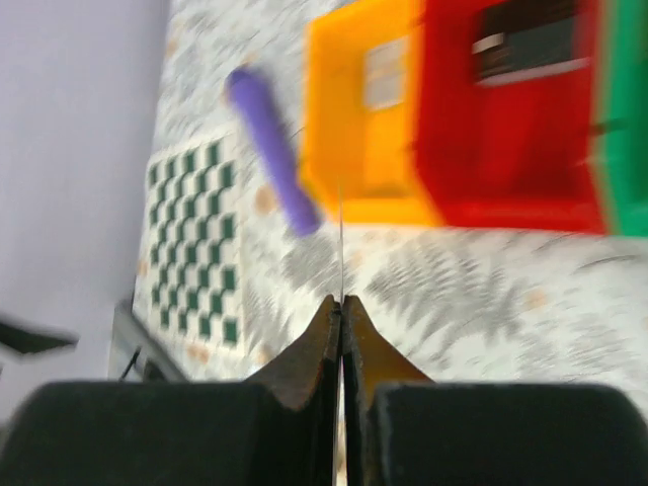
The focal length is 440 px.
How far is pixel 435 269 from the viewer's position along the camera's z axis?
38.2 cm

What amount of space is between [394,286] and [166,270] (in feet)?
1.655

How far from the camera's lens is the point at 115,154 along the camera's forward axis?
887mm

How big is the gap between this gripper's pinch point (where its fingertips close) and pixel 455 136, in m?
0.223

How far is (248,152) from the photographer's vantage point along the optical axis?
59.8cm

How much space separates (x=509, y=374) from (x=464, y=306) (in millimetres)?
63

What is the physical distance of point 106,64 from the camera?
32.41 inches

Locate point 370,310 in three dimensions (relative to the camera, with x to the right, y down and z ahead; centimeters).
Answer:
(4.7, 6.8, 43.8)

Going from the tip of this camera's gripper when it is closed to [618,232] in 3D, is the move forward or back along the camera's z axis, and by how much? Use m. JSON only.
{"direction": "forward", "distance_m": 0.100}

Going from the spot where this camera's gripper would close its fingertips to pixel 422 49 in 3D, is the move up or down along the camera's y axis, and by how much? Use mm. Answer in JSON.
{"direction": "up", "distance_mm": 154}

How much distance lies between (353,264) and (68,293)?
726 millimetres

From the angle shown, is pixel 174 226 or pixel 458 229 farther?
pixel 174 226

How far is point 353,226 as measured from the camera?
0.455m

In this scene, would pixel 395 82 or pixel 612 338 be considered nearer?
pixel 612 338

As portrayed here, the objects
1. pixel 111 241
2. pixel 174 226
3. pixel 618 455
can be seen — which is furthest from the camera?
pixel 111 241

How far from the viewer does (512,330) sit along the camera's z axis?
1.085ft

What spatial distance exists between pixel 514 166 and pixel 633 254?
101 millimetres

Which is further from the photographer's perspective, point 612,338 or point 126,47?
point 126,47

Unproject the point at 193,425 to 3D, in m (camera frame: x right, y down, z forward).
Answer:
(-0.009, 0.013, 0.032)

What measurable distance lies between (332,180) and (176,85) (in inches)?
18.96

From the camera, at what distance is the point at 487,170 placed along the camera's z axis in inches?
13.40

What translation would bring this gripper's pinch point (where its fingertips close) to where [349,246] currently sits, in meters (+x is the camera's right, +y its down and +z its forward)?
(0.021, -0.016, 0.311)

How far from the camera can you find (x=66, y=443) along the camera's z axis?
0.032 metres

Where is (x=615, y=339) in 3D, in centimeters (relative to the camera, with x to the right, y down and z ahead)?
(19.4, 6.4, 27.9)

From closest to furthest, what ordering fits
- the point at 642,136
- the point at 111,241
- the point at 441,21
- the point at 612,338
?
1. the point at 642,136
2. the point at 612,338
3. the point at 441,21
4. the point at 111,241

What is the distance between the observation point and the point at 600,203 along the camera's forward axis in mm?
239

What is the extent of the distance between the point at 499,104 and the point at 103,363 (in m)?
1.014
